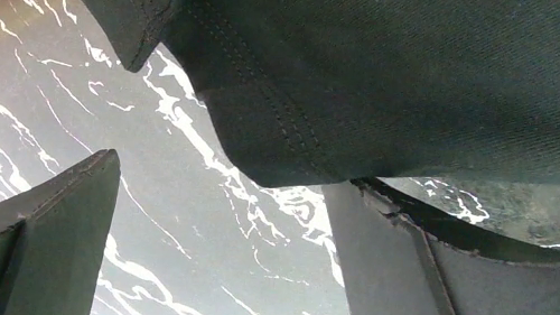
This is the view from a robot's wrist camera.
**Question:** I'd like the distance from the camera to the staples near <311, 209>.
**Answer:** can't see any staples

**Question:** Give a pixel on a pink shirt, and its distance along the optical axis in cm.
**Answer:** not in the image

